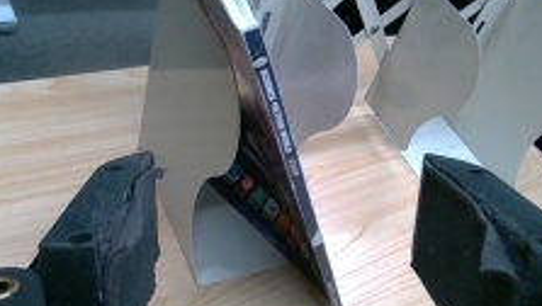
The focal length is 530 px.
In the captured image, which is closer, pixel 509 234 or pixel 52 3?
pixel 509 234

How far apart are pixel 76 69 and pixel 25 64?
134 millimetres

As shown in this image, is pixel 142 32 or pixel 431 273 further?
pixel 142 32

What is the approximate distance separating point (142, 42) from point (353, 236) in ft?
4.388

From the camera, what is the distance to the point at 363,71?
0.607 m

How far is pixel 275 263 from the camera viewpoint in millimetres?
392

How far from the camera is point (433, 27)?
44.6cm

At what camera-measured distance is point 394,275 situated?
1.373 ft

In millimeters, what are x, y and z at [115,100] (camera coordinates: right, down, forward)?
(-139, -47, 464)

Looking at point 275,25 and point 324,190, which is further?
point 324,190

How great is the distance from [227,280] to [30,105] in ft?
0.731

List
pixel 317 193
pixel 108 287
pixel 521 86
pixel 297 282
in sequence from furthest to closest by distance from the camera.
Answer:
pixel 521 86 > pixel 317 193 > pixel 297 282 > pixel 108 287

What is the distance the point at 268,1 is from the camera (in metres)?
0.389

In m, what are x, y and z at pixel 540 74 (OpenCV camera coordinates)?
(0.239, -0.070, 0.485)

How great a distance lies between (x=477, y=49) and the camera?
41.4cm

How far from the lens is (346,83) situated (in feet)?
1.180

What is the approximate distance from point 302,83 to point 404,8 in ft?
0.449

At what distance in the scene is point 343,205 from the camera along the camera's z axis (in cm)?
45.6

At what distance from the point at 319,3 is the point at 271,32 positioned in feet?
0.192

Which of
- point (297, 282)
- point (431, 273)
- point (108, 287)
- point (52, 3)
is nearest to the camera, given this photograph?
point (108, 287)

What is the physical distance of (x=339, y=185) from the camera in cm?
47.2

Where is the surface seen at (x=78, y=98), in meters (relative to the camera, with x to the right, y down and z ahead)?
(-0.169, -0.048, 0.453)

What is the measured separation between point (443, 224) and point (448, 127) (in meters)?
0.513
